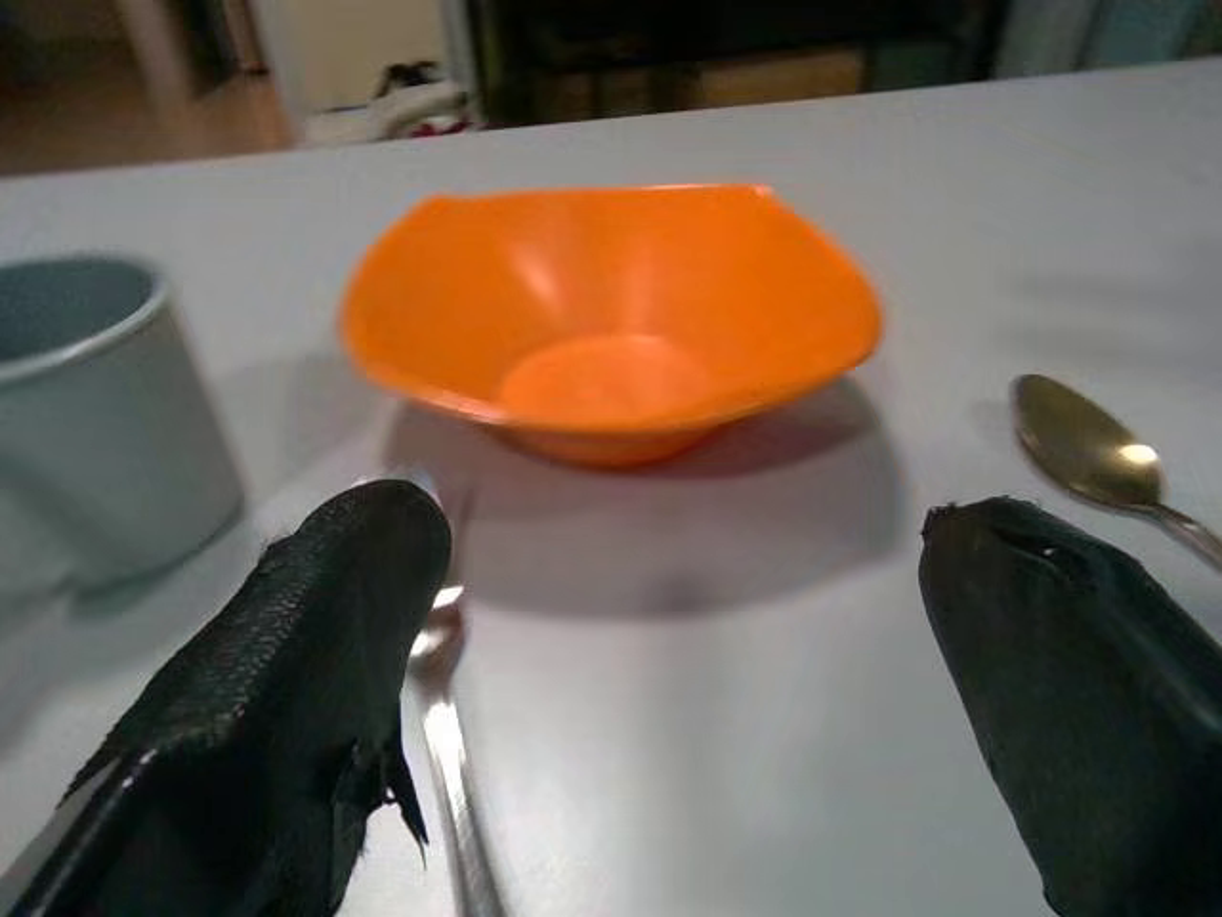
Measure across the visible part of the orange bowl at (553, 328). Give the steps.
Physical span: about 17.2 cm
Endpoints: (344, 336), (878, 318)
Span in the image = sqrt((878 - 344)^2 + (336 - 318)^2) = 534 px
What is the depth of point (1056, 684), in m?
0.07
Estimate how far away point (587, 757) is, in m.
0.19
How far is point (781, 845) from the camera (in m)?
0.17
